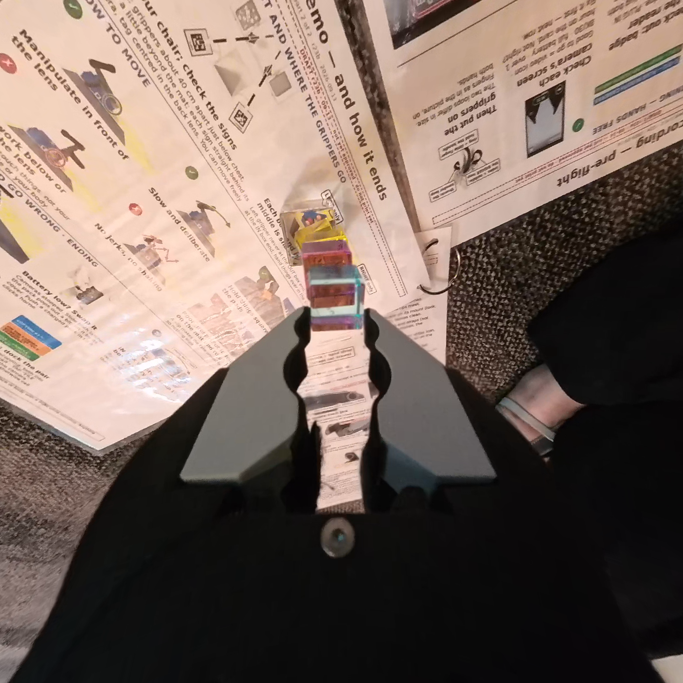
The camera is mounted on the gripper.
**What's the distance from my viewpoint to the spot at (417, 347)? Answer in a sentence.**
Along the camera's viewing axis, the spot at (417, 347) is 106 mm out.

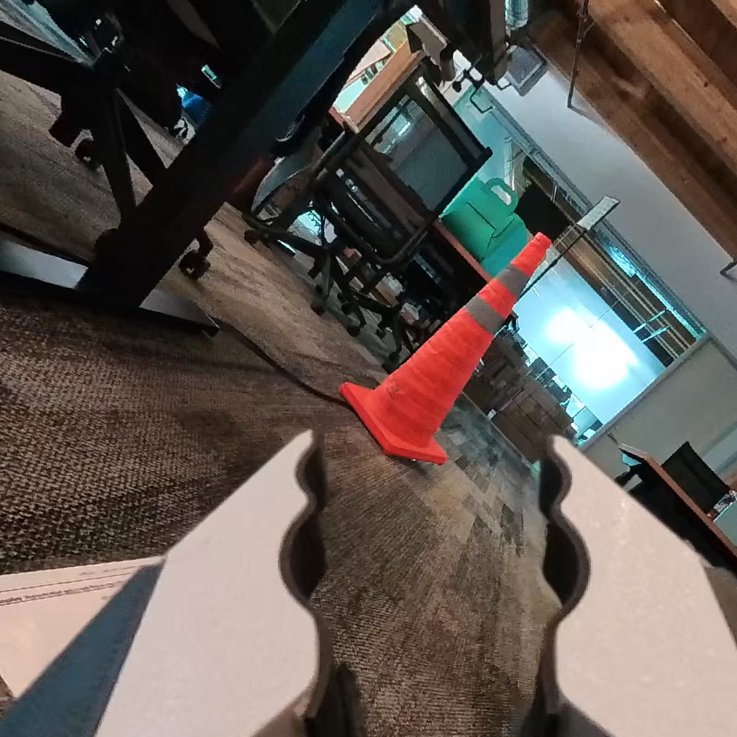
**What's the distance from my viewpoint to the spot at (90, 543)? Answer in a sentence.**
Along the camera's viewing axis, the spot at (90, 543) is 535 mm out.

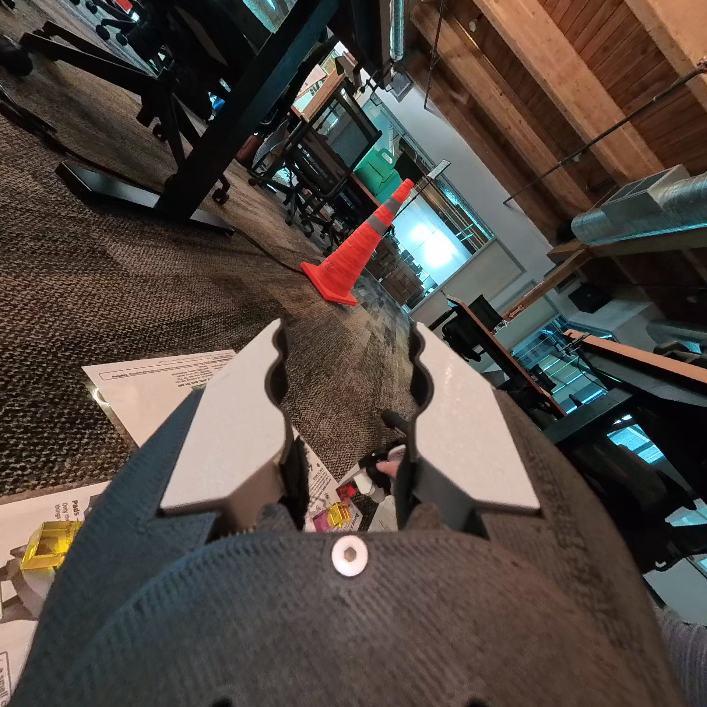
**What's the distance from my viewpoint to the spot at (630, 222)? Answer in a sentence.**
Along the camera's viewing axis, the spot at (630, 222) is 3260 mm out.

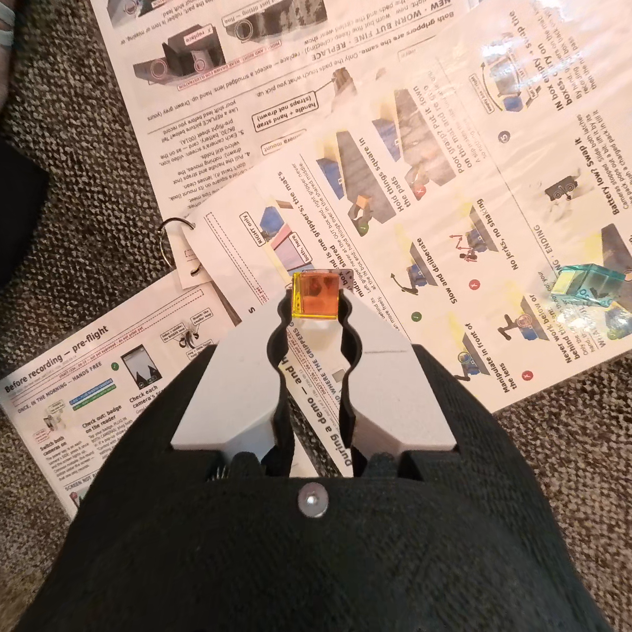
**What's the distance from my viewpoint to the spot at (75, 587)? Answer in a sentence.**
Along the camera's viewing axis, the spot at (75, 587) is 43 mm out.

